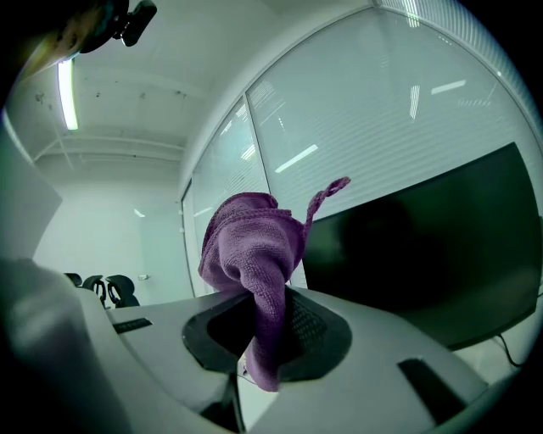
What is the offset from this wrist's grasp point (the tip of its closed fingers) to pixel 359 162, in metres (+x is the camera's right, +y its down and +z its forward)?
(0.308, -0.244, 0.265)

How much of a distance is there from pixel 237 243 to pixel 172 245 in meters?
2.58

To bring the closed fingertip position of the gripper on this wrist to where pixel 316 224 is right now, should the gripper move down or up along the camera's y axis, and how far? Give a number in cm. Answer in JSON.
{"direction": "up", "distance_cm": 3.7}

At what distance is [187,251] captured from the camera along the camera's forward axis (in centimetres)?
198.4

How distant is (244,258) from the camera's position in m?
0.08

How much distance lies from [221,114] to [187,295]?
2669mm

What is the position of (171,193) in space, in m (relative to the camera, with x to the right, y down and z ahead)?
(-2.038, -0.494, 2.221)

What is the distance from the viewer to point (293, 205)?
553 mm

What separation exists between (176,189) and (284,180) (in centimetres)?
271.0

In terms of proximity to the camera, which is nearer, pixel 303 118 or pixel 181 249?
pixel 303 118

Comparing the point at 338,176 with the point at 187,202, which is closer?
the point at 338,176

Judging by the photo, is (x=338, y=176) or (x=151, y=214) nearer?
(x=338, y=176)

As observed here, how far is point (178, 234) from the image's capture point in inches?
81.18

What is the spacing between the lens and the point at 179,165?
97.58 inches

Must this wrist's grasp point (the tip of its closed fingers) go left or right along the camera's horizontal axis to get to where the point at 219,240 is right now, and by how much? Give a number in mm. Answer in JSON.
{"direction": "left", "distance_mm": 35}

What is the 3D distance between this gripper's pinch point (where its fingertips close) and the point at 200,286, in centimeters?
188.9

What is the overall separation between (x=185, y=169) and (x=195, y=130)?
718 mm

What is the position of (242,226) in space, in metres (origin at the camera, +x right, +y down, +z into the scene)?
(-0.023, 0.007, 0.098)

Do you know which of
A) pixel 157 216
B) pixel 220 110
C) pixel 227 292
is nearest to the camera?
pixel 227 292

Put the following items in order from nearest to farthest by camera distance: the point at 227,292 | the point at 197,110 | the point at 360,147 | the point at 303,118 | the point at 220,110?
the point at 227,292
the point at 360,147
the point at 303,118
the point at 220,110
the point at 197,110

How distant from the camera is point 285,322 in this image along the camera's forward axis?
0.08m

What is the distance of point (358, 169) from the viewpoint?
0.38 meters

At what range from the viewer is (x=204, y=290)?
1.38 m

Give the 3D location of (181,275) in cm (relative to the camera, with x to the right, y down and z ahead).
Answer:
(-154.4, 98.9, 184.7)

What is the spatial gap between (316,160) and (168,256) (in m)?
2.54

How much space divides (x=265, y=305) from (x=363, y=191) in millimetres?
450

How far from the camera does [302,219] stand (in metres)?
0.52
